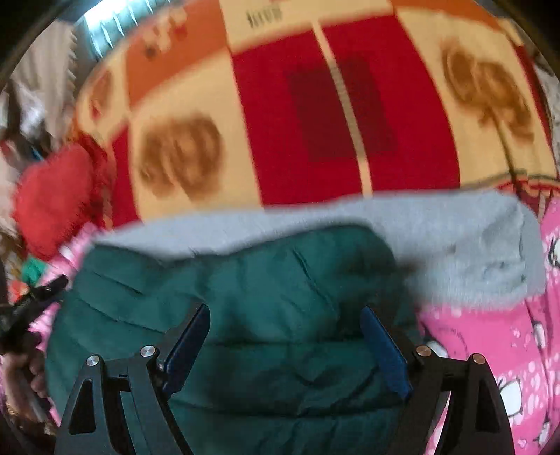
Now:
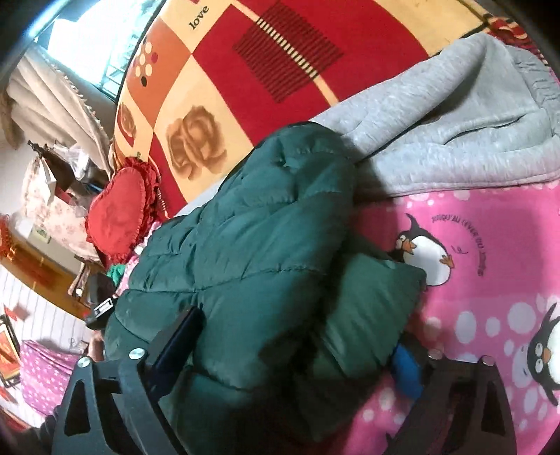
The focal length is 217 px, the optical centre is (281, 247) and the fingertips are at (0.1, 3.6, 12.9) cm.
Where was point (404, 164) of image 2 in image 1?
[431, 286]
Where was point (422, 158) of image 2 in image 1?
[445, 286]
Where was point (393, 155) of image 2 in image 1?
[423, 275]
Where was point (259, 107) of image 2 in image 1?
[285, 156]
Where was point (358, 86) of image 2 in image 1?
[396, 185]
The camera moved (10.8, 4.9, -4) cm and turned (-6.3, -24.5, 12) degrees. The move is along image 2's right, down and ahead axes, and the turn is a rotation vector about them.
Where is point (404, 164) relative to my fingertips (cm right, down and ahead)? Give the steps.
Match in image 1: (431, 286)
Lens distortion: too large to triangulate
Estimated depth ~ 13.7 cm
Right of the camera ~ 9.4 cm
Down from the camera ~ -6.3 cm
Offset = (right, down, depth) - fingertips = (9.4, -6.3, 13.7) - (0.1, 3.6, 12.9) = (9.3, -9.9, 0.8) cm
Would the fingertips close on that exact spot? no
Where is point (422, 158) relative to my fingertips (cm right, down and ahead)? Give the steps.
Match in image 1: (445, 286)
Lens distortion: too large to triangulate
Estimated depth ~ 12.4 cm
Right of the camera ~ 10.4 cm
Down from the camera ~ -6.5 cm
Offset = (right, down, depth) - fingertips = (10.4, -6.5, 12.4) - (0.1, 3.6, 12.9) = (10.3, -10.1, -0.5) cm
Would the fingertips close on that exact spot? no
